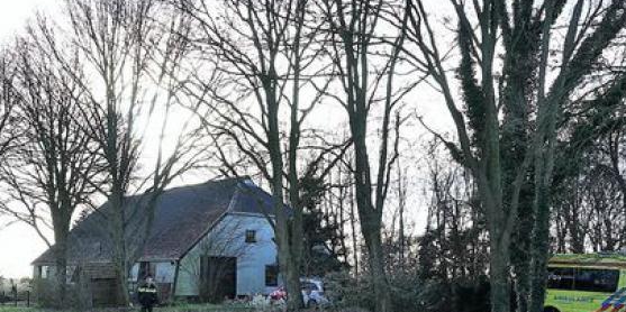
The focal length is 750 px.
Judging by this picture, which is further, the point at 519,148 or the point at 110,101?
the point at 110,101

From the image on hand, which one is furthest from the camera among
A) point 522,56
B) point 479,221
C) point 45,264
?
point 45,264

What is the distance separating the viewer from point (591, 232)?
37.3 meters

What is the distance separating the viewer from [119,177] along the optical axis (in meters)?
27.9

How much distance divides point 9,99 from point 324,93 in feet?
65.6

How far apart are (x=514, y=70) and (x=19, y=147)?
23.2m

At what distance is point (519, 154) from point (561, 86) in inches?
188

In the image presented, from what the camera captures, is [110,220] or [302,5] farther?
[110,220]

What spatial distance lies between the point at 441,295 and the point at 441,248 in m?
7.01

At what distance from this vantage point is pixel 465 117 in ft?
77.2

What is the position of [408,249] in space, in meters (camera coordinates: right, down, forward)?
(5.12, 5.06, 40.57)

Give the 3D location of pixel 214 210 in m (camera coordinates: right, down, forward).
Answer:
(-5.56, 3.06, 41.63)

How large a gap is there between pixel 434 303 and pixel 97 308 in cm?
1396

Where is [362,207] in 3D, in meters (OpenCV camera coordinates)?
(1.48, 1.54, 22.61)

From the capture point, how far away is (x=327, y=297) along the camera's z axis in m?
29.9

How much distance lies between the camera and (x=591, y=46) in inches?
730

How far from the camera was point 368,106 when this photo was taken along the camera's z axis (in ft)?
74.2

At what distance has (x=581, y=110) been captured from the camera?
19.8 m

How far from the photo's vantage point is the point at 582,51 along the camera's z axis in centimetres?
1876

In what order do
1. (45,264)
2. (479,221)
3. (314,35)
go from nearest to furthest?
(314,35)
(479,221)
(45,264)

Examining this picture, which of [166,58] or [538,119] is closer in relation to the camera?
[538,119]

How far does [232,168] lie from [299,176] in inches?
145

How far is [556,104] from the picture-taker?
18285mm
